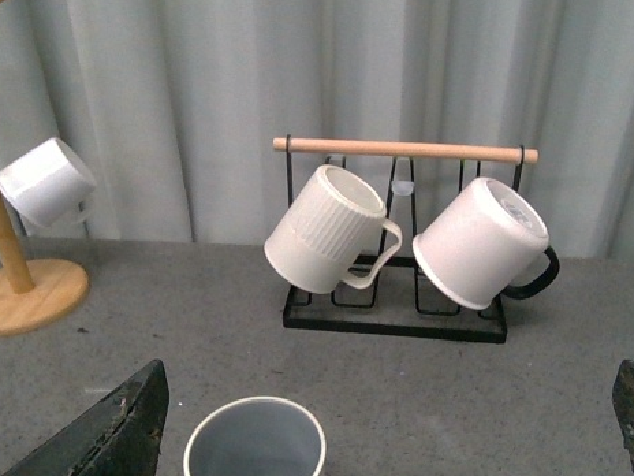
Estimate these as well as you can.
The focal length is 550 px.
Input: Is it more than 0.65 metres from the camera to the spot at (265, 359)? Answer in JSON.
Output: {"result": false}
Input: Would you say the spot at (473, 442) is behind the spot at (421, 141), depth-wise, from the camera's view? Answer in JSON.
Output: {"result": false}
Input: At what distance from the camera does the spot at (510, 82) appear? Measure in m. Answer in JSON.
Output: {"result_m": 0.580}
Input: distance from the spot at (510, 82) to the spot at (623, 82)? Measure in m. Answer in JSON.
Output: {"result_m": 0.119}
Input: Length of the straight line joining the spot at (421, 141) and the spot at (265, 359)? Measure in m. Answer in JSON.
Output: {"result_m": 0.321}
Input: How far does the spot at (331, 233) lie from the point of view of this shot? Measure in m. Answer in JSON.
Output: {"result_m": 0.477}
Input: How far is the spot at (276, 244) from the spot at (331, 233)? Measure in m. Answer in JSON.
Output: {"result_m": 0.060}
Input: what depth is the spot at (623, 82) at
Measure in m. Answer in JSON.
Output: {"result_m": 0.568}
